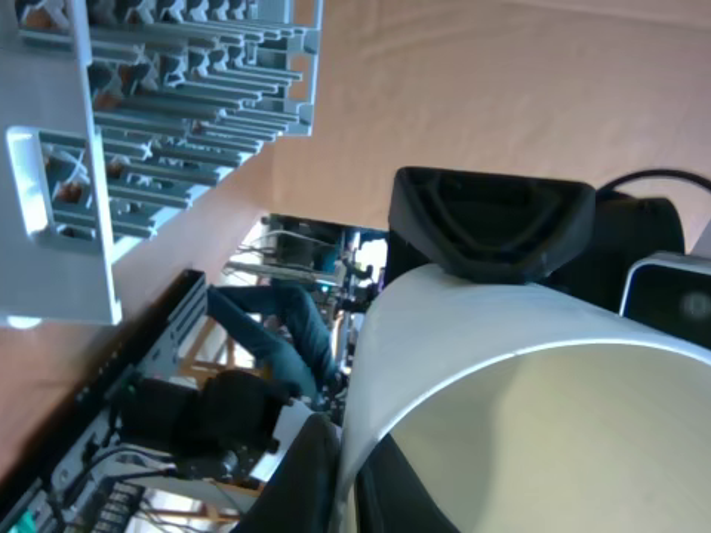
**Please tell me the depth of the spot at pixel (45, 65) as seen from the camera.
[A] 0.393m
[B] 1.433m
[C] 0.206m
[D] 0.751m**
[C] 0.206m

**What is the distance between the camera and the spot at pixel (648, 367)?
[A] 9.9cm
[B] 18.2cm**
[A] 9.9cm

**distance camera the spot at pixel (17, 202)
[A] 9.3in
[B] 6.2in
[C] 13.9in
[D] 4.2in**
[A] 9.3in

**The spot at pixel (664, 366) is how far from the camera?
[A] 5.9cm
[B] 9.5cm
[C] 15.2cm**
[B] 9.5cm

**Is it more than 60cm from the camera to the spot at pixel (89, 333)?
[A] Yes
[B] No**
[B] No

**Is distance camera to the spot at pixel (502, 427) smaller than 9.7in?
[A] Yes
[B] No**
[A] Yes

